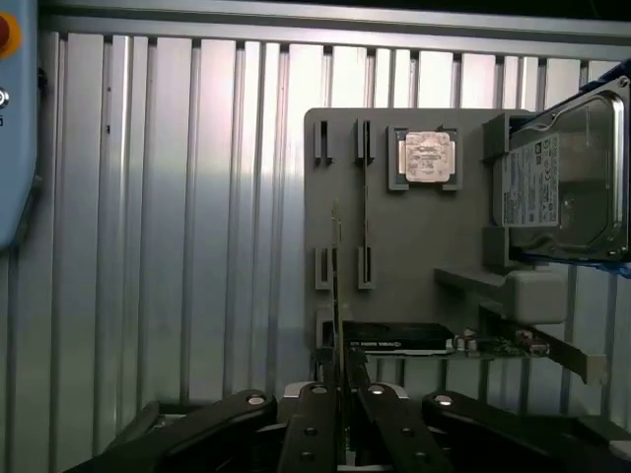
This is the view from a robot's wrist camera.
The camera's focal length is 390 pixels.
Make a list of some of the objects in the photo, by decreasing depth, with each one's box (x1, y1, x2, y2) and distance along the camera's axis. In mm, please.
gray plastic holder: [314, 120, 333, 166]; 343 mm
gray plastic holder: [386, 126, 464, 192]; 335 mm
gray plastic holder: [314, 247, 333, 291]; 335 mm
gray plastic holder: [482, 110, 534, 271]; 323 mm
silver CPU processor: [493, 77, 630, 261]; 250 mm
gray plastic holder: [435, 268, 567, 325]; 213 mm

